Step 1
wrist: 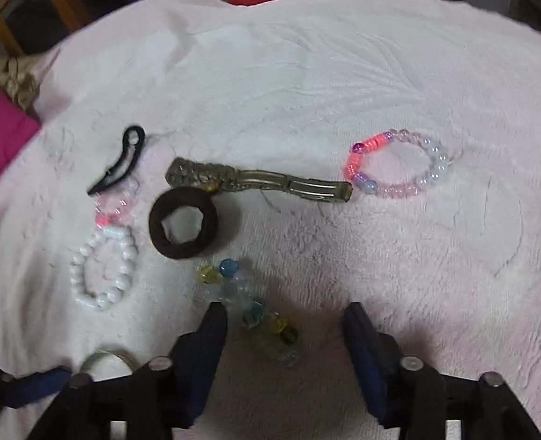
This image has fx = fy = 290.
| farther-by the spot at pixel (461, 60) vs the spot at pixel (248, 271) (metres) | 0.06 |
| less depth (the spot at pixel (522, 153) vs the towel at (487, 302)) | towel at (487, 302) |
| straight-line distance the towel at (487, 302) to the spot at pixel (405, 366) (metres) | 0.07 |
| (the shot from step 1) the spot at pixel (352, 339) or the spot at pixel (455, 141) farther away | spot at pixel (455, 141) |
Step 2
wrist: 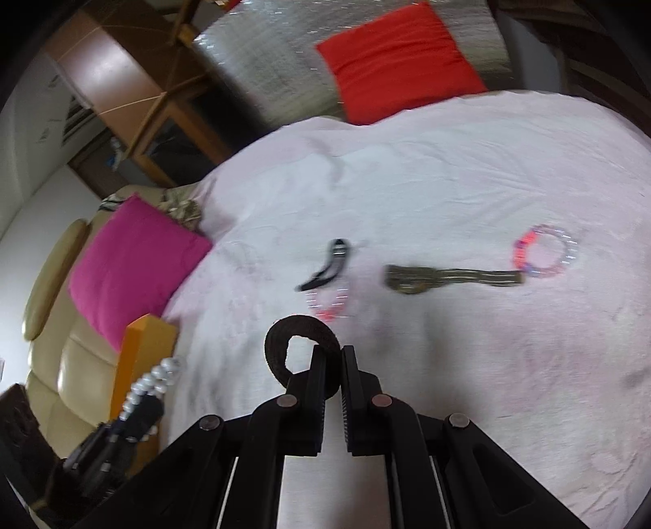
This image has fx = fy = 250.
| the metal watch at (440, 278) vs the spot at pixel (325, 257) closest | metal watch at (440, 278) |
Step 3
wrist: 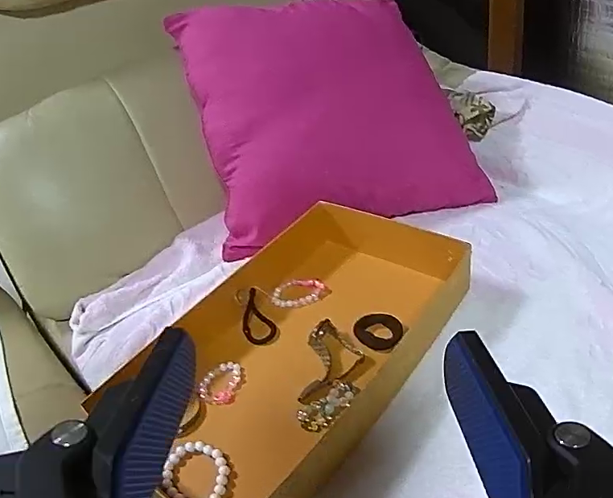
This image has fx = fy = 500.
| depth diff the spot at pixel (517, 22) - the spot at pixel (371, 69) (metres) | 0.27 |
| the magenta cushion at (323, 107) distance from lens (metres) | 0.61 |
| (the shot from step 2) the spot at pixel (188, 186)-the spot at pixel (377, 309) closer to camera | spot at pixel (377, 309) |
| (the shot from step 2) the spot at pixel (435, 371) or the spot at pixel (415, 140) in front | spot at pixel (435, 371) |
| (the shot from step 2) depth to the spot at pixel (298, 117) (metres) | 0.83 |
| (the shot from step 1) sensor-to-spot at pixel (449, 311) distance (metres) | 0.11 |
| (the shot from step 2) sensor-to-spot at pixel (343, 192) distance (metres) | 0.34 |
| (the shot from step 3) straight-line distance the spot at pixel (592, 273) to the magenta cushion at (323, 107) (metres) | 0.40 |
